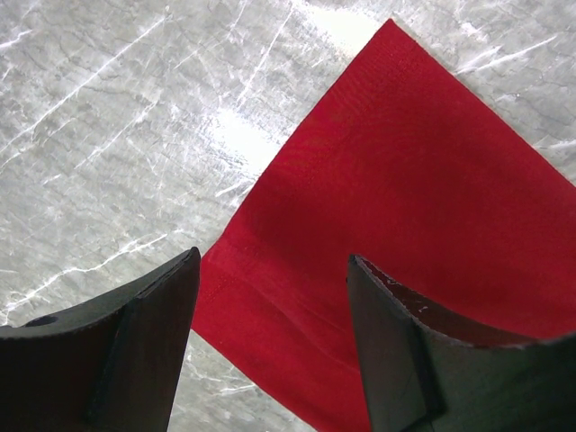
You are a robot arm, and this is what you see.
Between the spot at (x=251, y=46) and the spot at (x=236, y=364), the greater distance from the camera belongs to the spot at (x=236, y=364).
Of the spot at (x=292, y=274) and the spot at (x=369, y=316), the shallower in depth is the spot at (x=369, y=316).
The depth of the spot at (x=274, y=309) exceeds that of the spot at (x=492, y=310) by 3.7 cm.
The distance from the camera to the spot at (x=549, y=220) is 17.5 cm.
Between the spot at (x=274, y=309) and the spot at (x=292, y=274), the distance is 3.0 cm.
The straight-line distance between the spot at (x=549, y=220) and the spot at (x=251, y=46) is 17.7 cm.
